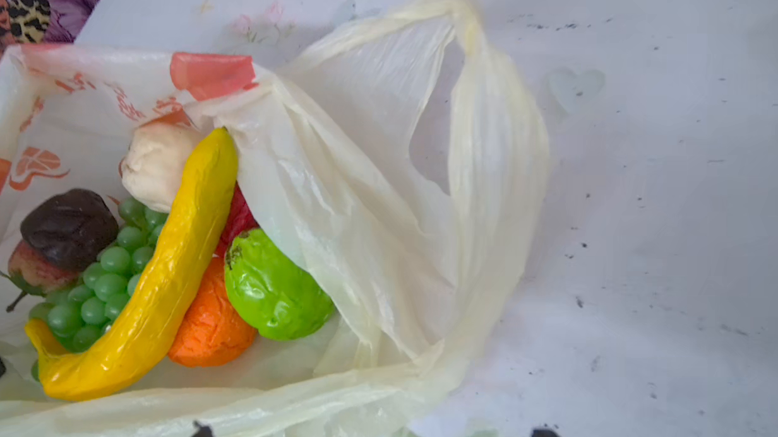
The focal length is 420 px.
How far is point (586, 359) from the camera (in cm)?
22.2
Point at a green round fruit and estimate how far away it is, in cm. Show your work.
Pixel: (276, 296)
Endpoints: (227, 251), (314, 332)
Size in the image = √((314 − 227)² + (332 − 251)²) = 119 px
Physical size ≈ 6.7 cm
Depth = focal length × physical size ÷ size in the image = 420 × 6.7 ÷ 119 = 23.6 cm
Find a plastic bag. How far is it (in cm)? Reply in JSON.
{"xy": [280, 428], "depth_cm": 21.5}
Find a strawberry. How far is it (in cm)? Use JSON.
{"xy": [36, 275], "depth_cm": 28.6}
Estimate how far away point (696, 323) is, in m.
0.211
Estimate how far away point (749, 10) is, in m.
0.256
